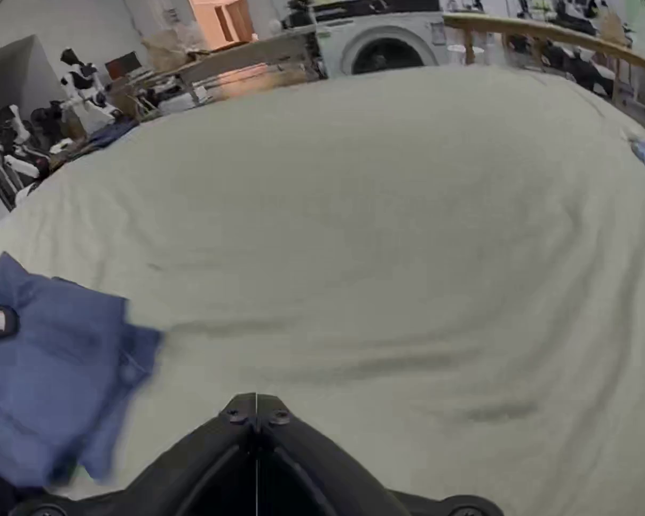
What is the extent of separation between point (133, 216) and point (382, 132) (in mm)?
436

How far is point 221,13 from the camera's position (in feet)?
15.69

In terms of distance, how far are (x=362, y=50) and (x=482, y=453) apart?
1.47 metres

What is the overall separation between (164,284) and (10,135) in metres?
3.35

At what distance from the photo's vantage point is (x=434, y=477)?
147 mm

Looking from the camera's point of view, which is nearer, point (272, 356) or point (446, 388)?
point (446, 388)

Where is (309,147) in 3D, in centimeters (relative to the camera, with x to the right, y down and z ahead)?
(-1.7, -18.5, 48.8)

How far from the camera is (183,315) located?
0.26m

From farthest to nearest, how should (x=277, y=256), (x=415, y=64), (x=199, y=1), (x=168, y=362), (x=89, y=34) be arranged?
(x=199, y=1) > (x=89, y=34) > (x=415, y=64) > (x=277, y=256) > (x=168, y=362)

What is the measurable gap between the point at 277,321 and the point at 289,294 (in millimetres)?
30

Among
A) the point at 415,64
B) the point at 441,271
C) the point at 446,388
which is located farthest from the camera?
the point at 415,64

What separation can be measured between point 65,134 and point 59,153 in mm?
1835

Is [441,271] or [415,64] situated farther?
[415,64]

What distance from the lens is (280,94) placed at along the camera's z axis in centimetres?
86.2

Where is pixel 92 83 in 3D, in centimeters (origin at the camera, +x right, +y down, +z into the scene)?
(-267.0, -221.9, 254.5)

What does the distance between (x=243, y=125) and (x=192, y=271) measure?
48.8cm

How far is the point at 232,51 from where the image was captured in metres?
1.24

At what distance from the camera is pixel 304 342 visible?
8.89 inches

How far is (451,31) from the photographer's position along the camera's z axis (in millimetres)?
1065

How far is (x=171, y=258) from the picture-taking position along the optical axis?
32.1 cm

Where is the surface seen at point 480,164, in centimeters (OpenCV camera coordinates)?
(22.2, -12.5, 37.6)

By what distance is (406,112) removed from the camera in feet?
1.80

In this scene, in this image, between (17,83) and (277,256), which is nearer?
(277,256)
